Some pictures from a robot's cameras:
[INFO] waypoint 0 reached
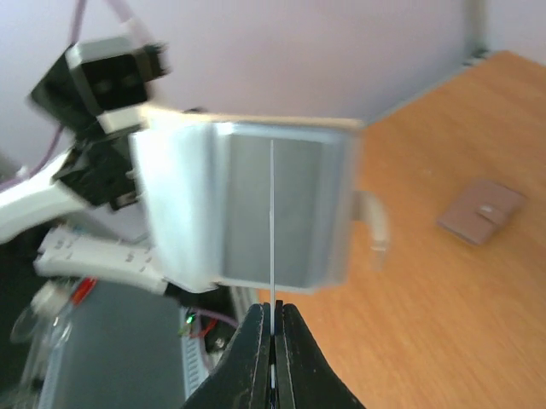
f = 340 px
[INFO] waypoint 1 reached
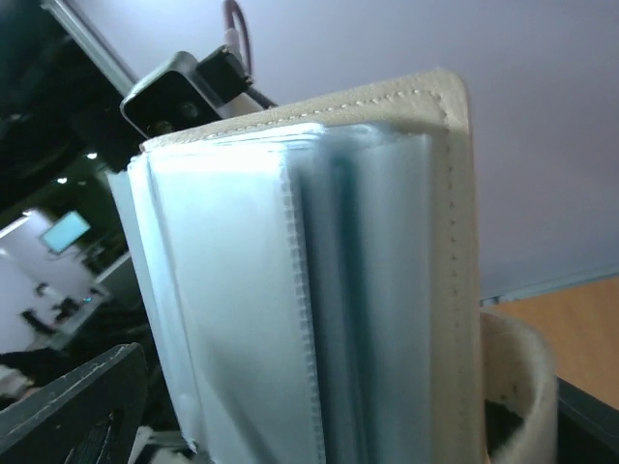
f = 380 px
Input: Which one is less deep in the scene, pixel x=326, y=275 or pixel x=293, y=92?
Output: pixel x=326, y=275
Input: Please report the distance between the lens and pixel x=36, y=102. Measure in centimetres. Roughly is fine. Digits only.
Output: 256
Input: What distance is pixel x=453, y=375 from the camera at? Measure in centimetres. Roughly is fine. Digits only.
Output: 7
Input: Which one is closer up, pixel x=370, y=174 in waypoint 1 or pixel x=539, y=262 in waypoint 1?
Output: pixel x=370, y=174 in waypoint 1
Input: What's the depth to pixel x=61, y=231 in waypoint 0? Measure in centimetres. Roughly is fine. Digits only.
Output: 52
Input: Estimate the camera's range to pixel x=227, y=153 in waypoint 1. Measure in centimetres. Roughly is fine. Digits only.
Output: 6
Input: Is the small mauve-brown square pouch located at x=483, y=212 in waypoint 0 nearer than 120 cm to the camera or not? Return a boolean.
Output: True
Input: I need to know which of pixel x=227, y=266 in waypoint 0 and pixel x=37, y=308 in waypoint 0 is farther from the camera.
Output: pixel x=37, y=308 in waypoint 0
